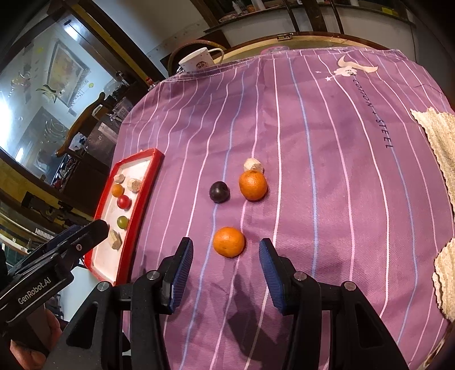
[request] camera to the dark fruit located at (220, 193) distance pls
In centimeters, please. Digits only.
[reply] 22.6
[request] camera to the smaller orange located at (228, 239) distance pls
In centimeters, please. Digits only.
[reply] 18.1
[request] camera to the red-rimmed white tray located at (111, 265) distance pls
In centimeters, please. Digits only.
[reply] 29.6
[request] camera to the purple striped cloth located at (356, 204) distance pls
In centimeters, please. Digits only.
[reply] 15.3
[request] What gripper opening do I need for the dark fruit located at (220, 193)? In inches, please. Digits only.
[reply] 1.1
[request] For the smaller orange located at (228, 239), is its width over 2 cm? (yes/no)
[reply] Yes.
